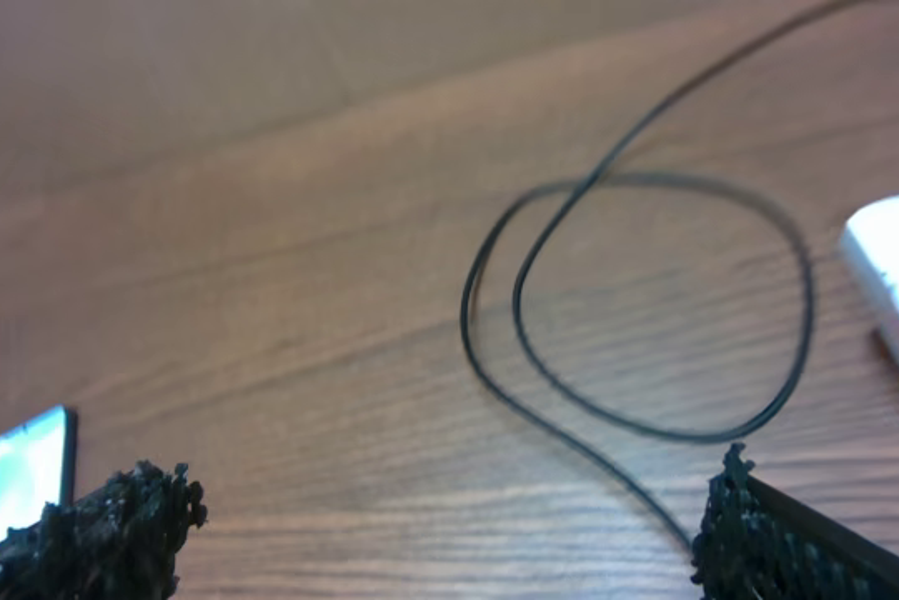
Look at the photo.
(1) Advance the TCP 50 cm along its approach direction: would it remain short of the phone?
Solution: No.
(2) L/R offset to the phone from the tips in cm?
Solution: Left by 31.2 cm.
